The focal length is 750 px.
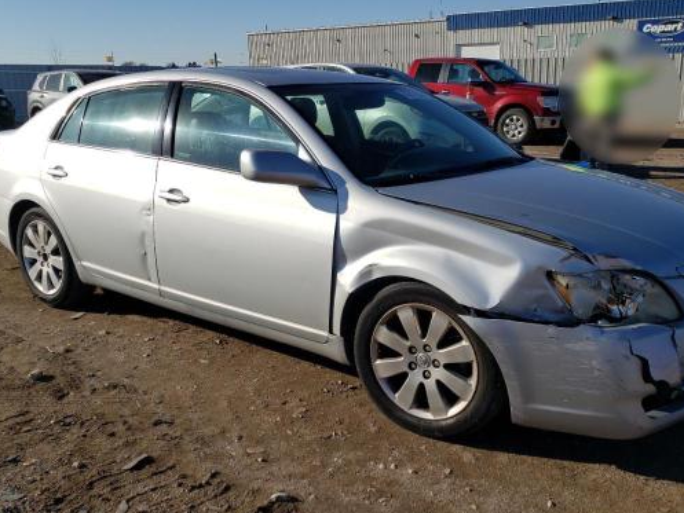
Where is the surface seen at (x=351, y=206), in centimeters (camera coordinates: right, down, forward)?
(5, -23, 346)

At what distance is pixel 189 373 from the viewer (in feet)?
13.7

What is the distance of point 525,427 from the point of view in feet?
10.8

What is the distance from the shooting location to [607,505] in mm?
2845

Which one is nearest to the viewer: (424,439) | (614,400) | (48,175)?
(614,400)

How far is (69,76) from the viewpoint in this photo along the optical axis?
17978 mm

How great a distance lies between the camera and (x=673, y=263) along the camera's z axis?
2.99 metres

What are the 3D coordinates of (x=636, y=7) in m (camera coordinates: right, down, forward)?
(11.55, -9.77, 28.95)

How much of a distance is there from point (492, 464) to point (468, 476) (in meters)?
0.15

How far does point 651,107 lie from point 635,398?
2.18 m

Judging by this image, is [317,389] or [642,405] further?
[317,389]

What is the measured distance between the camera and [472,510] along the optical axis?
112 inches

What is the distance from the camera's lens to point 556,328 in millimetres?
2857

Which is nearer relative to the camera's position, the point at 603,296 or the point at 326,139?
the point at 603,296

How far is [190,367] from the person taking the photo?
4.24 meters

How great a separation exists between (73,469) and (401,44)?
115ft

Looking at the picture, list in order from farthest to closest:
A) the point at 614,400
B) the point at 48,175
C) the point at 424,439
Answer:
1. the point at 48,175
2. the point at 424,439
3. the point at 614,400

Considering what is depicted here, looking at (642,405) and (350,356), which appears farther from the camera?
(350,356)

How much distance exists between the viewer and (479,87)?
15.5 meters

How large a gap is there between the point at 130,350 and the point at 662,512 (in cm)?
306

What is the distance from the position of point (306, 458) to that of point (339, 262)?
0.89 m

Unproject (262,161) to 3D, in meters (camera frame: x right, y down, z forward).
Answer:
(-0.37, -0.44, 3.49)

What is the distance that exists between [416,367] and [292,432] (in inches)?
26.5
